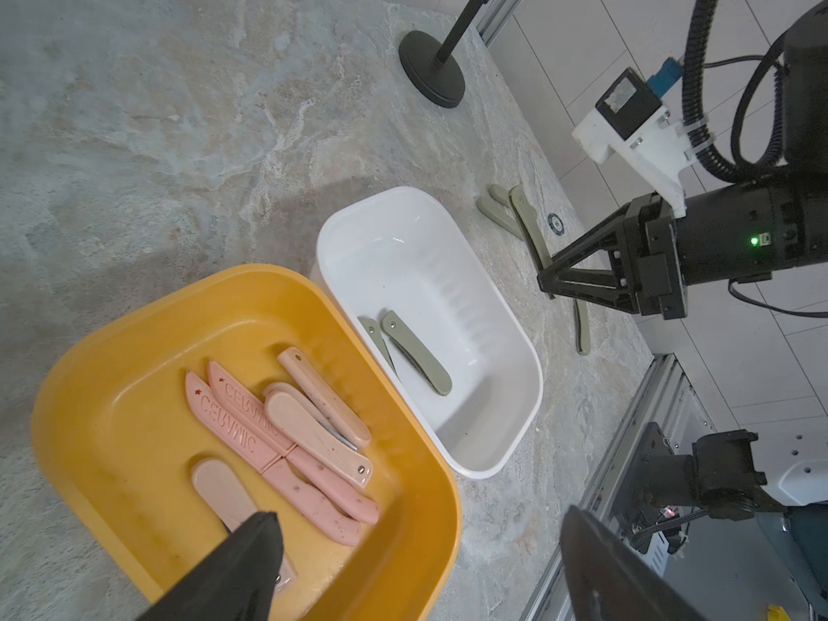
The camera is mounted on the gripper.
fingertip-to-yellow storage box at [101, 344] lateral offset:
164 millimeters to the left.
the yellow storage box at [101, 344] forward offset from the jaw tips along the gripper's pointing direction:
89 millimeters.
